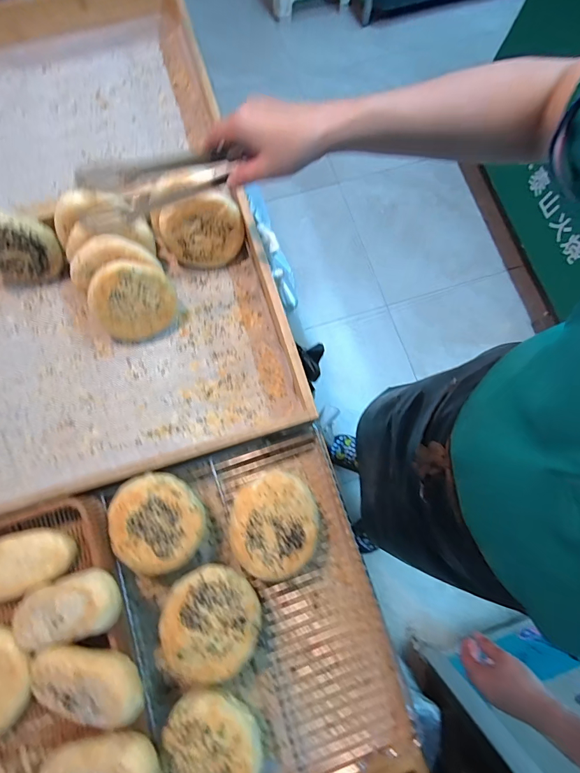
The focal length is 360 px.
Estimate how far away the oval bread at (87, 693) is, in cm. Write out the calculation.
Opposite edges: (31, 687), (143, 688)
True size ~ 11.6 cm
Size in the image = sqrt((143 - 31)**2 + (688 - 687)**2) = 112 px
Depth = focal length * true size / size in the image = 360 * 11.6 / 112 = 37.3 cm
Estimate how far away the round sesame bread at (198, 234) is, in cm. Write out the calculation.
Opposite edges: (153, 227), (244, 228)
True size ~ 13.8 cm
Size in the image = sqrt((244 - 153)**2 + (228 - 227)**2) = 91 px
Depth = focal length * true size / size in the image = 360 * 13.8 / 91 = 54.6 cm
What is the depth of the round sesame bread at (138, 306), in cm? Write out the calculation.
Opposite edges: (86, 300), (178, 300)
True size ~ 13.1 cm
Size in the image = 178 - 86 = 92 px
Depth = focal length * true size / size in the image = 360 * 13.1 / 92 = 51.3 cm
